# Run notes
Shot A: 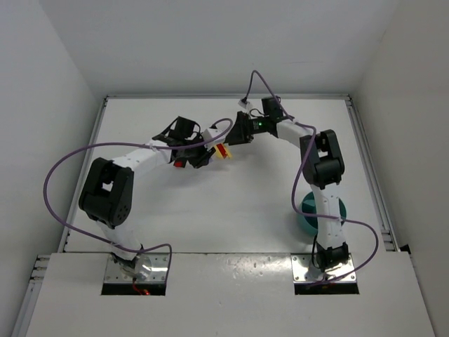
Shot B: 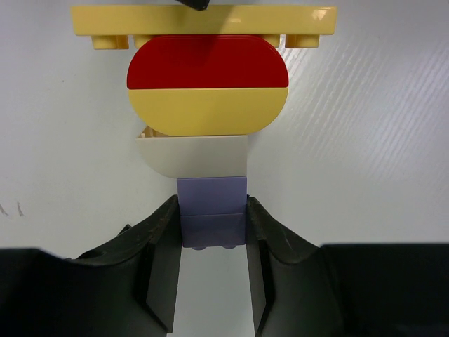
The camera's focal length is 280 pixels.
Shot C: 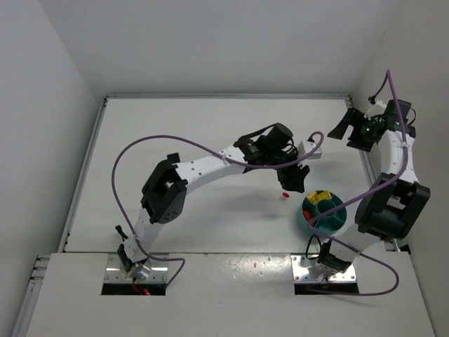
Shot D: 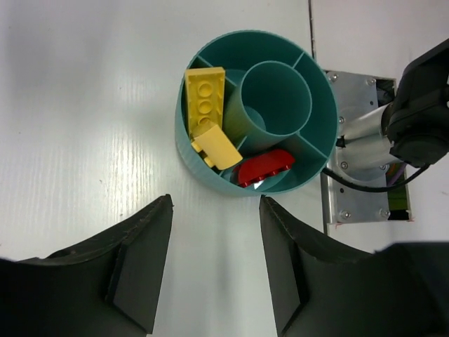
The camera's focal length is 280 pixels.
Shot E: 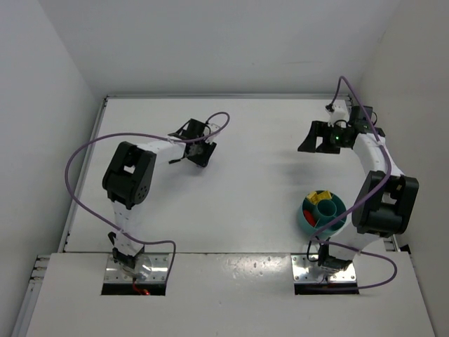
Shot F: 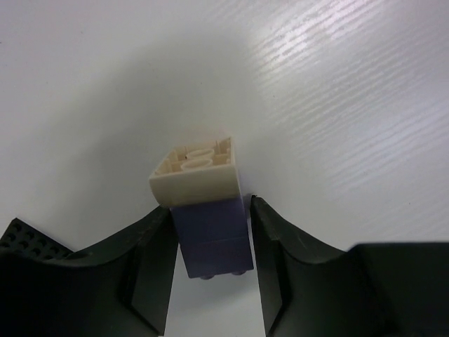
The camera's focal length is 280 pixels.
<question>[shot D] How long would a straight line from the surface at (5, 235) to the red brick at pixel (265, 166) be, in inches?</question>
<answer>10.0 inches.</answer>
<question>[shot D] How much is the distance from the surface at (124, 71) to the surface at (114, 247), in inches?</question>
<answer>10.7 inches.</answer>
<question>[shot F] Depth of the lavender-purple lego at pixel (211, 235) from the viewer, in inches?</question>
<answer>4.7 inches.</answer>
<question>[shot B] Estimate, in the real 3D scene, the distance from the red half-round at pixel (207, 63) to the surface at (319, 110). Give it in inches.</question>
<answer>5.1 inches.</answer>
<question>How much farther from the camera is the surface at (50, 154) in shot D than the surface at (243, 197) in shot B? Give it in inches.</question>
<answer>5.7 inches.</answer>
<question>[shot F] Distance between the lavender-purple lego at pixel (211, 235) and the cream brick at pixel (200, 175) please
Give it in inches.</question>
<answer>1.2 inches.</answer>
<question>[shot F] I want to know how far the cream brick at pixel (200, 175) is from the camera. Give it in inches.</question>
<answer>4.1 inches.</answer>
